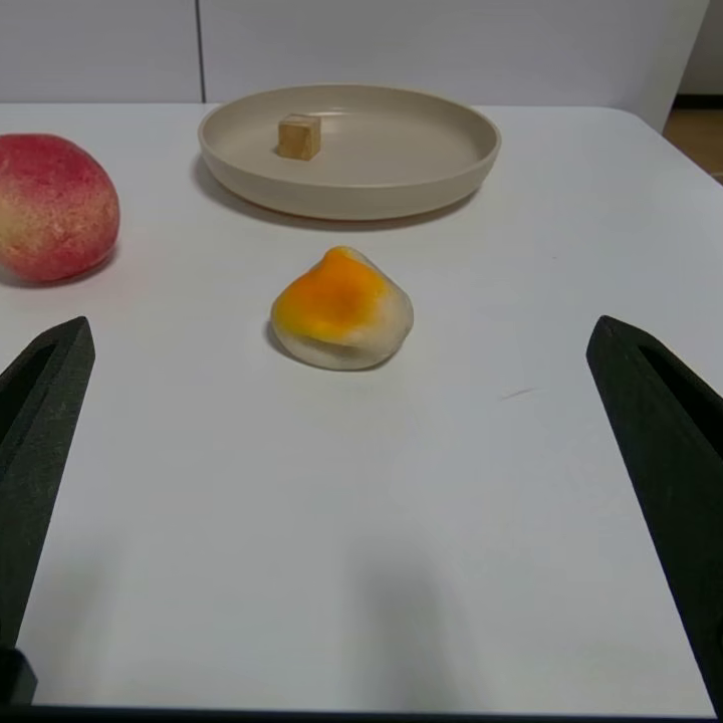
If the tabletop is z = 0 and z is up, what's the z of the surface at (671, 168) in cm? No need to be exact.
0

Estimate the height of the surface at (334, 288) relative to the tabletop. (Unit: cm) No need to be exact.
4

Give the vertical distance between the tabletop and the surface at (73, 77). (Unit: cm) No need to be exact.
2

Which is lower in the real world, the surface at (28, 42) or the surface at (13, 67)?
surface at (13, 67)

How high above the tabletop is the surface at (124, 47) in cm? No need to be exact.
5

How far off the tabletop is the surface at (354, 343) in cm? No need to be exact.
2

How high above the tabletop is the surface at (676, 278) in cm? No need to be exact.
0

